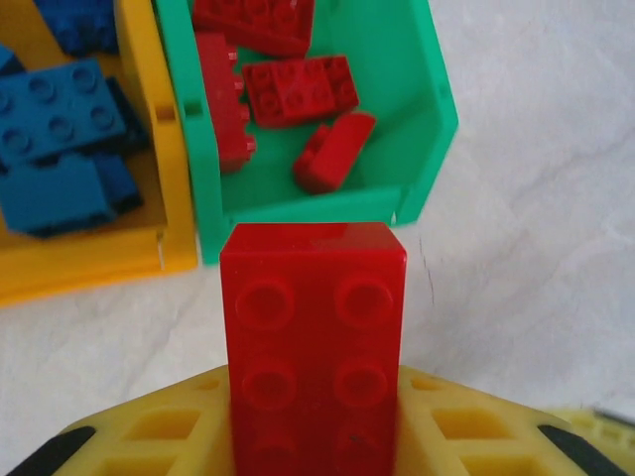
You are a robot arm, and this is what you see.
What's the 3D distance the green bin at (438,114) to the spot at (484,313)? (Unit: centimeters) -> 15.5cm
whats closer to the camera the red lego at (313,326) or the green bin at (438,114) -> the red lego
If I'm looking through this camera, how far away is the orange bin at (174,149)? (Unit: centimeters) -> 13.7cm
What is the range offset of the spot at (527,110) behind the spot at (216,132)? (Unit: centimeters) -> 10.9cm
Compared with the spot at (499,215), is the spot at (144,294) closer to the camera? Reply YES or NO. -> YES
